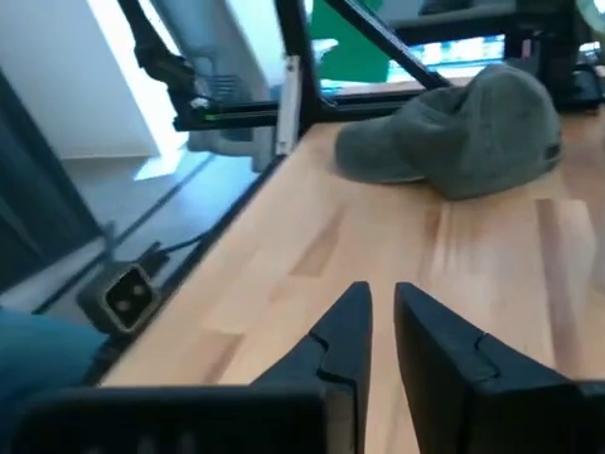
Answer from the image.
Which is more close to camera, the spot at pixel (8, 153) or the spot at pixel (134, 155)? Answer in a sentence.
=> That's the spot at pixel (8, 153).
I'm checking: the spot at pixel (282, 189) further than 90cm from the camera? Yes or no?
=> No
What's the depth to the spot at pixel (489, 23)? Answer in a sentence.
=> It's about 58.3cm away.
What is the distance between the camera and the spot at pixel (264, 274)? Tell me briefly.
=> About 39.1cm from the camera.
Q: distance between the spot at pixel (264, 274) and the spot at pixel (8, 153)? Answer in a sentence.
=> I get 205.3cm.
